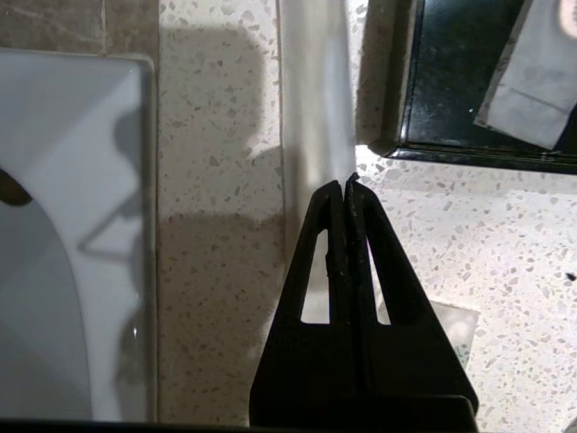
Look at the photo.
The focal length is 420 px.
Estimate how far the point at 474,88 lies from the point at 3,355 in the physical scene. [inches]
42.8 in.
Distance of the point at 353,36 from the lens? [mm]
194 mm.
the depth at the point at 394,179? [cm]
20.7 cm.
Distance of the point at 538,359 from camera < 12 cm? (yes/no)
No.
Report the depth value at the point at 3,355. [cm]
93.4 cm.
